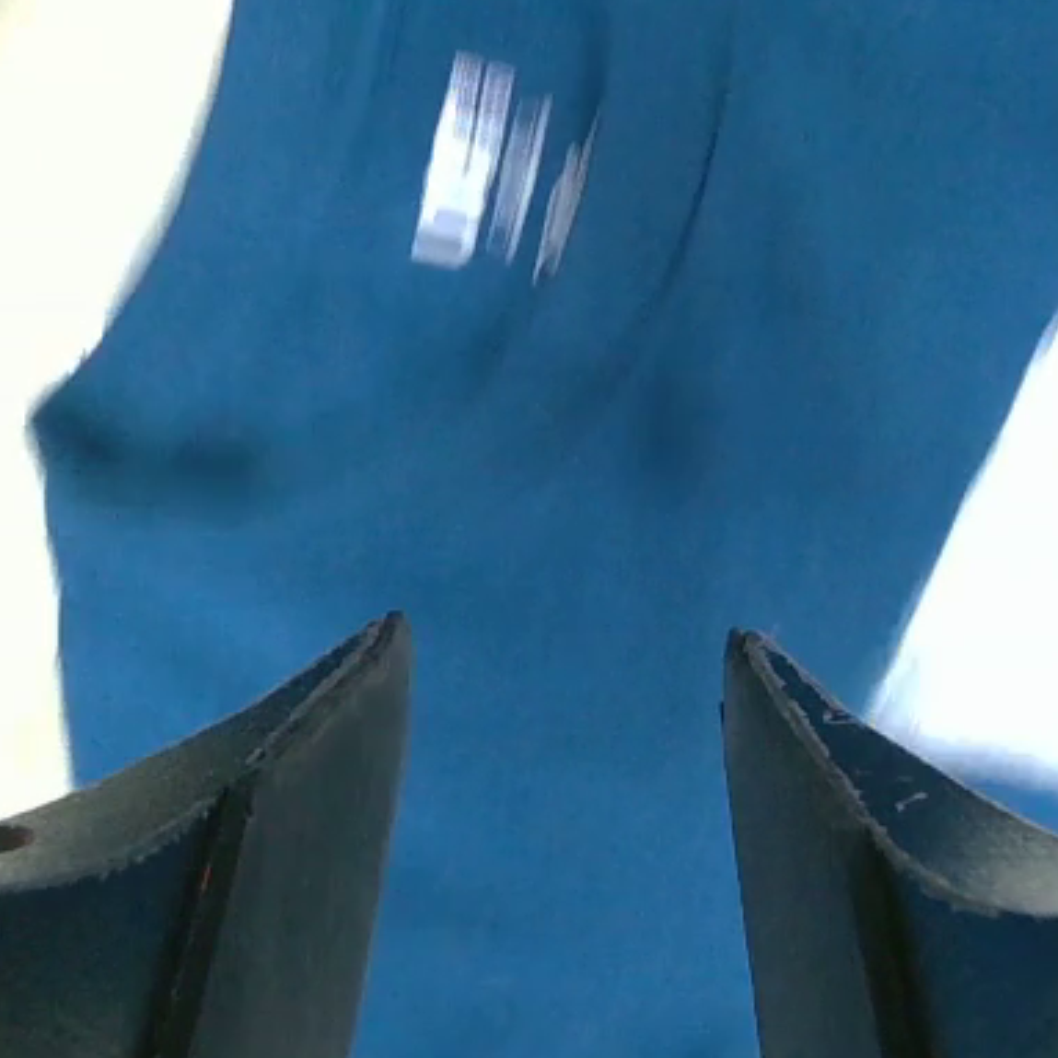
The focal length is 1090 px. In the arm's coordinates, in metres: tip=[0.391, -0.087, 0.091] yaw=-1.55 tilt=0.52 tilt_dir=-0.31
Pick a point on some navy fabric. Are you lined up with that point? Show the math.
Navy fabric: at (871, 84)
Going straight down, the gripper lands at: (512, 461)
Offset right in the picture ≈ 0.068 m
Offset up in the picture ≈ 0.072 m
Picture right, in the arm's axes = (cos(yaw), sin(yaw)) = (cos(-1.55), sin(-1.55)) = (0.021, -1.000)
Picture up, in the arm's axes = (-sin(yaw), cos(yaw)) = (1.000, 0.021)
Move = offset right × picture right + offset up × picture up = 0.068 × (0.021, -1.000) + 0.072 × (1.000, 0.021) = (0.073, -0.066) m
Target = tip + move = (0.391, -0.087) + (0.073, -0.066) = (0.464, -0.153) m
Length of the move = √(0.073² + (-0.066)²) = 0.098 m
Lined up (within 0.02 m)? 0.098 ≥ 0.02, so no
